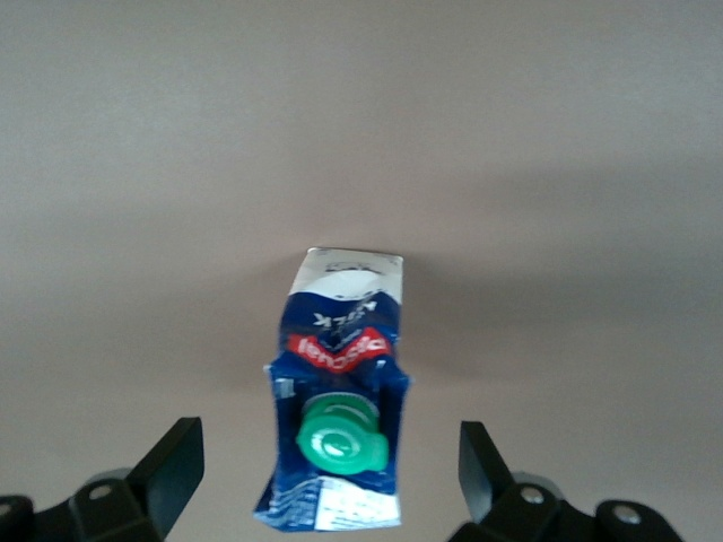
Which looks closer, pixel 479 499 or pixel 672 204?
pixel 479 499

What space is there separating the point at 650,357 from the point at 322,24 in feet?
1.164

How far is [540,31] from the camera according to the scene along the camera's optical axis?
0.938ft

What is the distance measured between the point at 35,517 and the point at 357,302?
0.155 metres

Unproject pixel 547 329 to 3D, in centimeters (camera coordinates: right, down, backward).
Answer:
(14.6, 4.5, -34.8)

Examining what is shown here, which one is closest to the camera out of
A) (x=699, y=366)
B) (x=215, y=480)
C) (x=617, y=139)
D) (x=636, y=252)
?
(x=617, y=139)

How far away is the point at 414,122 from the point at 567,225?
0.447ft

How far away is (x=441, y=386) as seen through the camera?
36.9cm

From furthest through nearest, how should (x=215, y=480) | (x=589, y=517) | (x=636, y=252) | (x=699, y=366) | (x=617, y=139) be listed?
(x=215, y=480)
(x=699, y=366)
(x=636, y=252)
(x=617, y=139)
(x=589, y=517)

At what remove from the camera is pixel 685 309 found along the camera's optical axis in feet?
1.100

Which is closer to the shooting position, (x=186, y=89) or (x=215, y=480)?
(x=186, y=89)

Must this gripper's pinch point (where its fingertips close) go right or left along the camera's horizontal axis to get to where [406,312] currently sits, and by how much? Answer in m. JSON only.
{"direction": "right", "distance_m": 0.044}

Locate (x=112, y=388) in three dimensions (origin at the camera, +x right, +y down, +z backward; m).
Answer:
(-0.228, 0.105, -0.393)

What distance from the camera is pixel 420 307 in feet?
1.145

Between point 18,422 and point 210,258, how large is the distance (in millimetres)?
265

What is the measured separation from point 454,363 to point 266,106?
0.247m

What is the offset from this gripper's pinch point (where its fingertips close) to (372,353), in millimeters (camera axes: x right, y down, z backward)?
(14, -27, -15)

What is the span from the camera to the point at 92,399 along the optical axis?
1.306 feet

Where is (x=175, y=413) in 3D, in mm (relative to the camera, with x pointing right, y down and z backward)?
(-172, 129, -396)

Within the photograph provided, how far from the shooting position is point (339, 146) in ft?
1.037

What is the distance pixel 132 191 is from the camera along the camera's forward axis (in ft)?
1.104

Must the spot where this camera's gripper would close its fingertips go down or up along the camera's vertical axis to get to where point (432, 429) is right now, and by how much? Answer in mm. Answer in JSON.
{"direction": "down", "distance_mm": 78}

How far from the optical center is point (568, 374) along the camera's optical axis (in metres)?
0.358

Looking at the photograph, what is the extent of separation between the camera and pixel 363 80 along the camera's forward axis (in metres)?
0.302

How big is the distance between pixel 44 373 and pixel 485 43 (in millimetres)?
456

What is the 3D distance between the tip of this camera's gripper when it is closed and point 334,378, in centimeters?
2.1

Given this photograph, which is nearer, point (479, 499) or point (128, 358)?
point (479, 499)
